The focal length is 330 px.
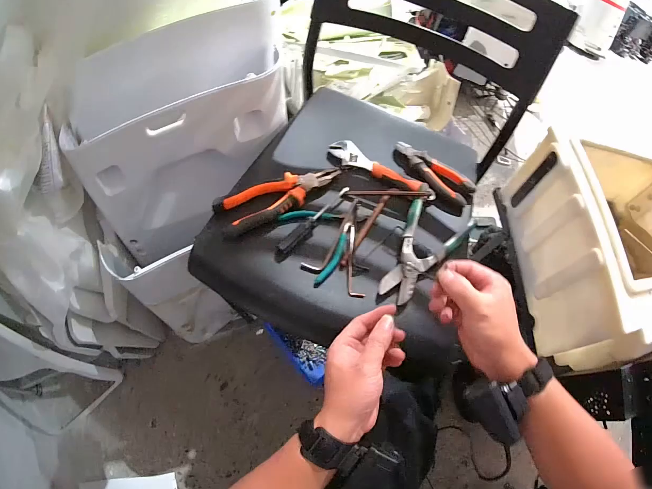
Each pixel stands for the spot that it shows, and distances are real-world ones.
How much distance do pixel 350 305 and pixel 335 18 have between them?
429 millimetres

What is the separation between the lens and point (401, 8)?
4.085 feet

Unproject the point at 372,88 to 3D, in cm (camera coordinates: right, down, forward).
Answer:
(11.3, -41.8, 80.4)

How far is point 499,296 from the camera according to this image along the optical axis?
277mm

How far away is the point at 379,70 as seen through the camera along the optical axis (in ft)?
2.56

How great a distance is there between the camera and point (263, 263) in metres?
0.45

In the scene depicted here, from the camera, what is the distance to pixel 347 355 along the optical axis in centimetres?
30.0

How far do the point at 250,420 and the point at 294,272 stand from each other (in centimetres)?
56.1

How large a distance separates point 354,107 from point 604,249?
484mm

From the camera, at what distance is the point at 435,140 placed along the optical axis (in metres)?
0.55

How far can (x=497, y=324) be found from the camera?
0.859 feet

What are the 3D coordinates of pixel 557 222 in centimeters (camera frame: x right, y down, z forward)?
(34.6, -3.1, 40.8)

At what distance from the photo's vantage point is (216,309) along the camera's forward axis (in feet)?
2.53

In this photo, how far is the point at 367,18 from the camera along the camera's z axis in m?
0.43

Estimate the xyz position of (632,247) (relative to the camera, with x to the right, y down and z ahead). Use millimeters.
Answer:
(587, 12, 433)

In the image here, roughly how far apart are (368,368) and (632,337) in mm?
352

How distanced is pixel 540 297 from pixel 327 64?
0.80 metres
